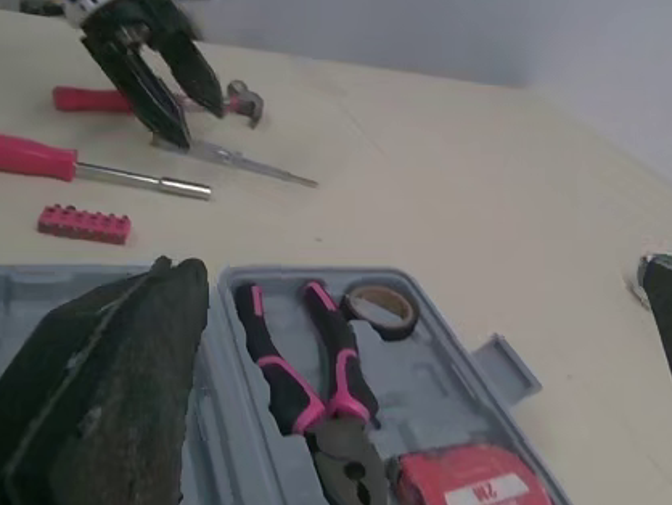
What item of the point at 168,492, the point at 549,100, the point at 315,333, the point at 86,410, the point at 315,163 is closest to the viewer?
the point at 86,410

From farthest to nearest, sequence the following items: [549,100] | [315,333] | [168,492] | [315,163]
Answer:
[549,100] > [315,163] > [315,333] > [168,492]

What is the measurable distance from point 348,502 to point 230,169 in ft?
0.942

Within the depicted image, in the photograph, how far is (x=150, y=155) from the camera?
463 mm

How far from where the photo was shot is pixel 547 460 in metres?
0.307

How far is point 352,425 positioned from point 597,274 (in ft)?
0.967

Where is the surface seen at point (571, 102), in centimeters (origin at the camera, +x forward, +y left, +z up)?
(83.2, -32.2, 20.5)

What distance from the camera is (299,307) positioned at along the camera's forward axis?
13.78 inches

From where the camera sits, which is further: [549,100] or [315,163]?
[549,100]

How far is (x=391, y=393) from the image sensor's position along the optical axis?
12.19 inches

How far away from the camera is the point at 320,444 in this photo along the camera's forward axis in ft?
0.882

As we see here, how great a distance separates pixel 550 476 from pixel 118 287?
25.1 centimetres

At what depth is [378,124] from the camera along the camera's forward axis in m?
0.644

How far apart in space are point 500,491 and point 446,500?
2.6 centimetres

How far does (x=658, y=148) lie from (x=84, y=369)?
0.791 meters

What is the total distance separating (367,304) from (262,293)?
60 millimetres

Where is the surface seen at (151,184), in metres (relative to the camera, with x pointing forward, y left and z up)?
(0.427, 0.121, 0.046)

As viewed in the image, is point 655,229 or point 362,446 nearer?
point 362,446

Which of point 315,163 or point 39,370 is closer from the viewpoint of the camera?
point 39,370

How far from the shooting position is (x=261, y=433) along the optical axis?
10.41 inches

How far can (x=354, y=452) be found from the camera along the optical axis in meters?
0.268

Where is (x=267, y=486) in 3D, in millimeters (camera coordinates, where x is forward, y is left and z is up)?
(244, 25, -87)

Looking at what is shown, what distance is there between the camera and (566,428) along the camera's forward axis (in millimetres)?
329
